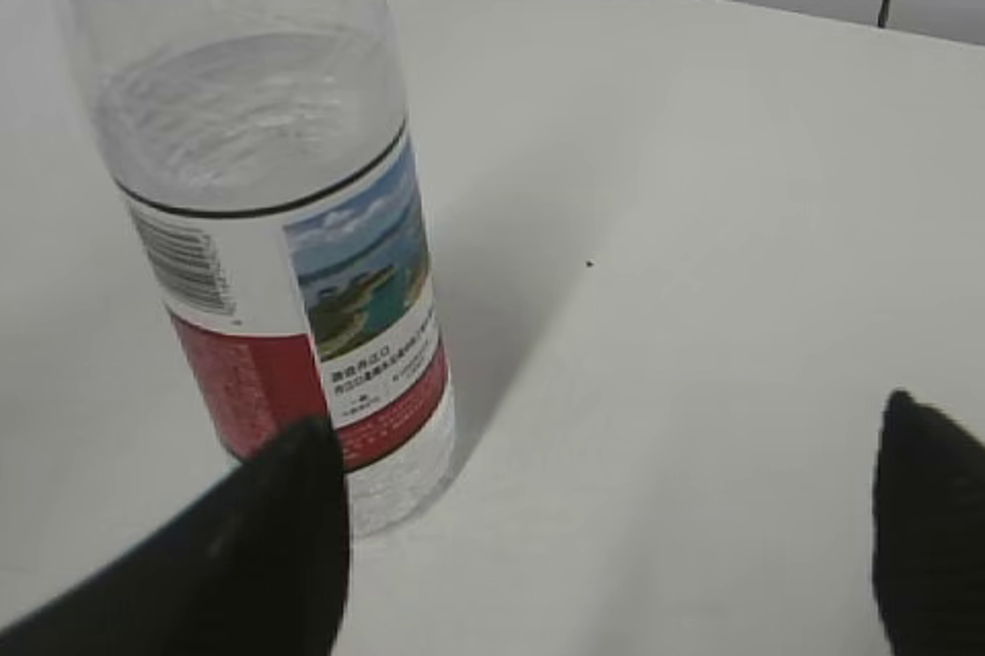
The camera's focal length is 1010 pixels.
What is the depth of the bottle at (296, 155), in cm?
20.9
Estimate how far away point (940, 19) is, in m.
0.54
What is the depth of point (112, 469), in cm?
31.8
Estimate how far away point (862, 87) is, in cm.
48.5
